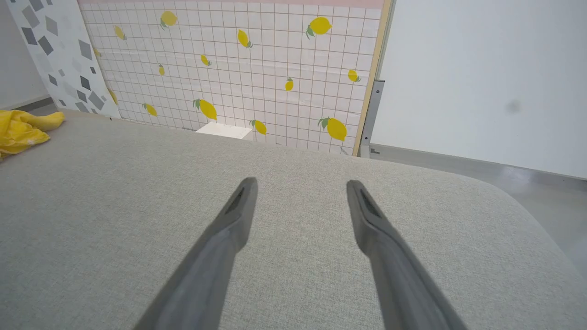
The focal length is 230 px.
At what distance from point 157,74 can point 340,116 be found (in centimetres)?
84.9

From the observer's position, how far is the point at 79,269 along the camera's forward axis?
22.4cm

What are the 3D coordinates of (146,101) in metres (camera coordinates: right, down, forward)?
(-0.733, -0.314, 1.121)

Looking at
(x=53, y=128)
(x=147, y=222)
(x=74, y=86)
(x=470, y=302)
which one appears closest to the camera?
(x=470, y=302)

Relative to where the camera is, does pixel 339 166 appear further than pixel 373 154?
No

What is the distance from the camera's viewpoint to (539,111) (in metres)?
0.861

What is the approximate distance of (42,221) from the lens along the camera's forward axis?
27.1 centimetres

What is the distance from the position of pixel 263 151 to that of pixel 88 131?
0.401m

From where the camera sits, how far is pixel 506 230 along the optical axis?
0.964 feet

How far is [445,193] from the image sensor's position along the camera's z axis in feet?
1.160

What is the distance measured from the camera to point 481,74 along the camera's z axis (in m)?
0.856

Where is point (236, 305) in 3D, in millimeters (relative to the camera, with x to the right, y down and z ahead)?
(-51, 128, 201)

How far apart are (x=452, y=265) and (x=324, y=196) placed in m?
0.168

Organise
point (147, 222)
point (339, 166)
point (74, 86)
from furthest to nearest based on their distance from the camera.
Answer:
1. point (74, 86)
2. point (339, 166)
3. point (147, 222)

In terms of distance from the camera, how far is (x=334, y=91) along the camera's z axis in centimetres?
84.8

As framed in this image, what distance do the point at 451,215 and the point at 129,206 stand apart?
0.439 m

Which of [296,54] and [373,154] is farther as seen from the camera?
[373,154]

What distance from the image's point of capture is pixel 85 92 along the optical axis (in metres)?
1.199

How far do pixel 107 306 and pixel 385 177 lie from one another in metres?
0.390

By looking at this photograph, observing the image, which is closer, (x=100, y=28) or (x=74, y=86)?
(x=100, y=28)

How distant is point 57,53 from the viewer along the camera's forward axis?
110.6cm

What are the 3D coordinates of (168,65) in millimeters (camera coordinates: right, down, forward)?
(-547, -432, 981)

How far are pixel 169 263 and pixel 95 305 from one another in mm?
69
